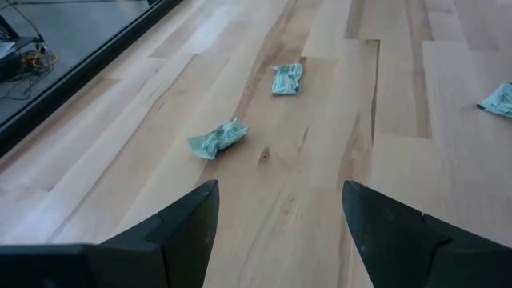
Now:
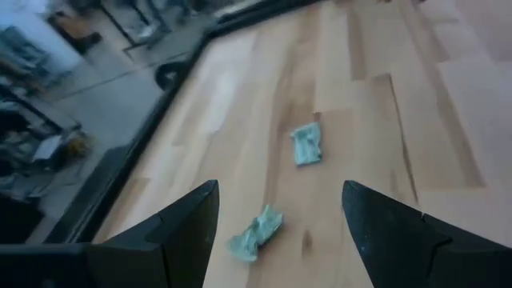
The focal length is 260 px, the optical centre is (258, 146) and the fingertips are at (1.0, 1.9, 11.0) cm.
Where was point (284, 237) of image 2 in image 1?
[245, 146]
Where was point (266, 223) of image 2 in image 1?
[230, 131]
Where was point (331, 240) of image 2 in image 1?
[287, 158]
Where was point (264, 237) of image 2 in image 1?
[226, 142]
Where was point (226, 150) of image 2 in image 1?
[207, 69]
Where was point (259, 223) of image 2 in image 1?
[224, 130]
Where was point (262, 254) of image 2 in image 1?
[220, 157]
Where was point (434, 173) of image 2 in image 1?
[394, 123]
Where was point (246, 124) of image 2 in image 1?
[232, 52]
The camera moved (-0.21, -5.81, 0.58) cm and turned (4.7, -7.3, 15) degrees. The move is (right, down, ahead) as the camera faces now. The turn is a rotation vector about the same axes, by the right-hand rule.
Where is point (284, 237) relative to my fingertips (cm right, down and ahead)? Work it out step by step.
Same point in image 1: (245, 146)
Lens distortion: small
With the camera's turn undone = (245, 146) rotated by (-4.7, 7.3, -15) degrees = (281, 166)
Parallax in y = 166 − 237 = -71 px
Pixels from centre = 166 − 146 = 20 px
Depth = (focal length × move down − pixels from centre × move ahead) ÷ parallax = (260 × (-5.81) − 20 × 0.58) ÷ (-71) = (-1510.6 − 11.6) ÷ (-71) = -1522.2 ÷ (-71) = 21.4 cm
Right of the camera = (x − centre x) × depth ÷ focal length = (284 − 258) × 21.4 ÷ 260 = 2.1 cm
Down from the camera = (y − centre y) × depth ÷ focal length = (237 − 146) × 21.4 ÷ 260 = 7.5 cm
Offset = (right, down, depth) − fingertips = (2.1, 7.5, 21.4) − (1.0, 1.9, 11.0) = (1.1, 5.6, 10.4) cm
Is that point where the fingertips would close? no
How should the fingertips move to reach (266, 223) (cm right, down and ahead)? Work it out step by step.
Same point in image 1: (230, 131)
Lens distortion: small
With the camera's turn undone = (230, 131) rotated by (-4.7, 7.3, -15) degrees = (263, 156)
Parallax in y = 156 − 223 = -67 px
Pixels from centre = 156 − 146 = 10 px
Depth = (focal length × move down − pixels from centre × move ahead) ÷ parallax = (260 × (-5.81) − 10 × 0.58) ÷ (-67) = (-1510.6 − 5.8) ÷ (-67) = -1516.4 ÷ (-67) = 22.6 cm
Right of the camera = (x − centre x) × depth ÷ focal length = (266 − 258) × 22.6 ÷ 260 = 0.7 cm
Down from the camera = (y − centre y) × depth ÷ focal length = (223 − 146) × 22.6 ÷ 260 = 6.7 cm
Offset = (right, down, depth) − fingertips = (0.7, 6.7, 22.6) − (1.0, 1.9, 11.0) = (-0.3, 4.8, 11.6) cm
Is that point where the fingertips would close? no
